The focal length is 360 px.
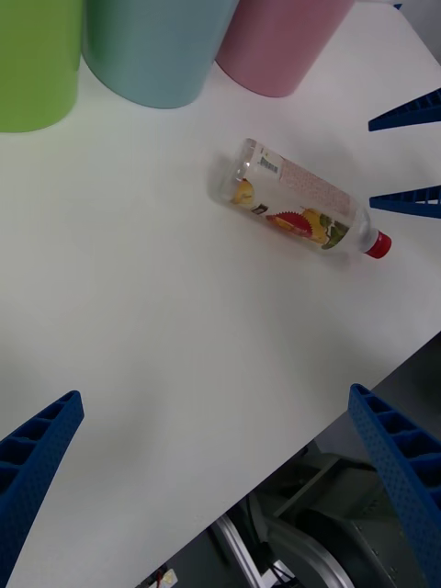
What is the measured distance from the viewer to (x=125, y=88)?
1.308 ft

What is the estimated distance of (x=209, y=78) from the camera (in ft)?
1.577

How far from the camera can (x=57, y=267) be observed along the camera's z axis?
315mm

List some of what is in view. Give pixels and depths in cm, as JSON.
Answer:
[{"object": "bottle", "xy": [298, 199], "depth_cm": 37.7}]

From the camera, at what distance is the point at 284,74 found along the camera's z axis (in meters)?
0.482

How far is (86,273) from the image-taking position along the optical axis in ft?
1.060

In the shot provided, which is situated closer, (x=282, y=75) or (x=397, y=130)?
(x=282, y=75)

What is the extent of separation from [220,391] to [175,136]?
29.3 centimetres

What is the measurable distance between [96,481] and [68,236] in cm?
20.8

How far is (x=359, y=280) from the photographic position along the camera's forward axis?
450 millimetres

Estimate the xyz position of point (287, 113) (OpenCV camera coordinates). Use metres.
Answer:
(0.097, -0.262, 0.516)

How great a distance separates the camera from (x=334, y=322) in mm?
411

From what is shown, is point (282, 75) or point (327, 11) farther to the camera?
point (282, 75)

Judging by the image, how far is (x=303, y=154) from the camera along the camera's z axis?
0.496 m

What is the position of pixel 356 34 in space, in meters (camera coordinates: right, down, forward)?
(0.266, -0.505, 0.691)

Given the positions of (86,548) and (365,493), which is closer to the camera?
(86,548)

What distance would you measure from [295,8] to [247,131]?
0.137 metres

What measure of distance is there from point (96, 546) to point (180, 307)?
0.198 metres
